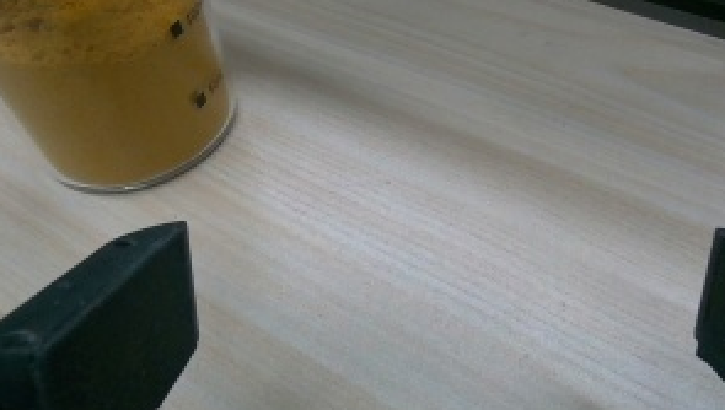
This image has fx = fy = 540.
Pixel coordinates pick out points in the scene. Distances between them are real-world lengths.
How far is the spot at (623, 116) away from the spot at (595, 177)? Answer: I get 1.6in.
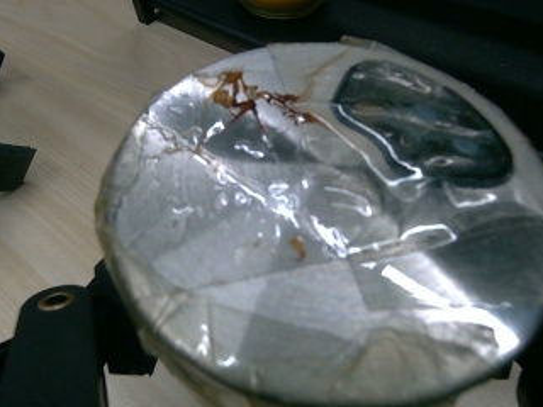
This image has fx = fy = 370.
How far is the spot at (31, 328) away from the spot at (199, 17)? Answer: I get 11.0in.
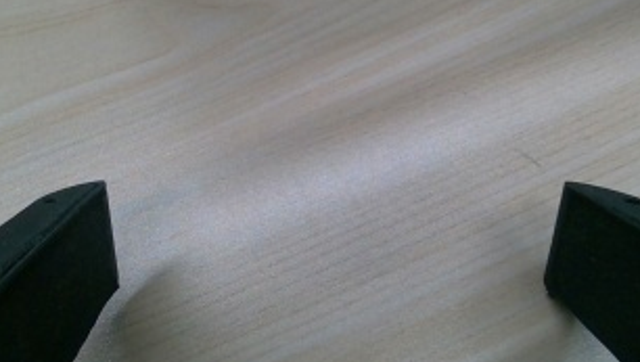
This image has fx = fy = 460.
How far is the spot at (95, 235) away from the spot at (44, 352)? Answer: I get 0.9in.
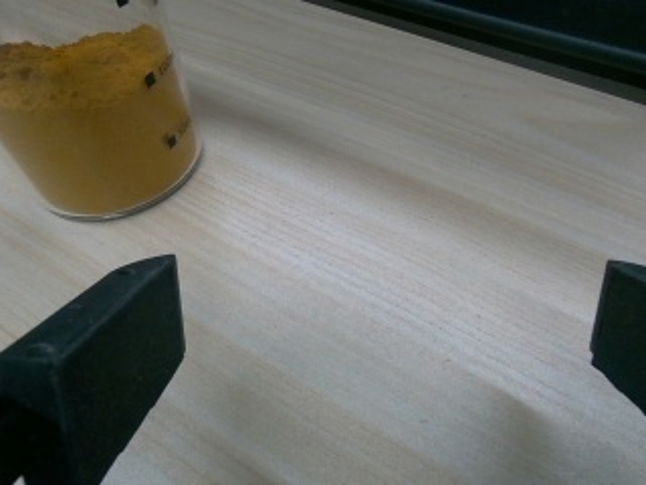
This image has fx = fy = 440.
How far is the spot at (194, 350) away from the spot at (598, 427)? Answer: I get 5.5in.
